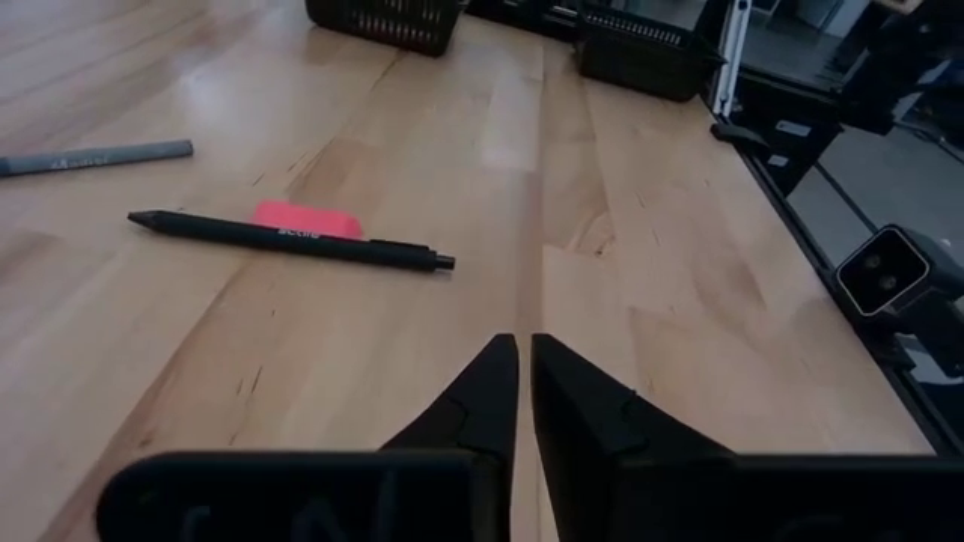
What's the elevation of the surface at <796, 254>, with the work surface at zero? Its height is 0 millimetres.
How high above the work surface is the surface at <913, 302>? Its height is 36 millimetres.
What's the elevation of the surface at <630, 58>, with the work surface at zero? Its height is 30 millimetres.
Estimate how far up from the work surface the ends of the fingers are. The tips are 80 millimetres up.
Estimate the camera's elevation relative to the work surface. It's 163 millimetres up.
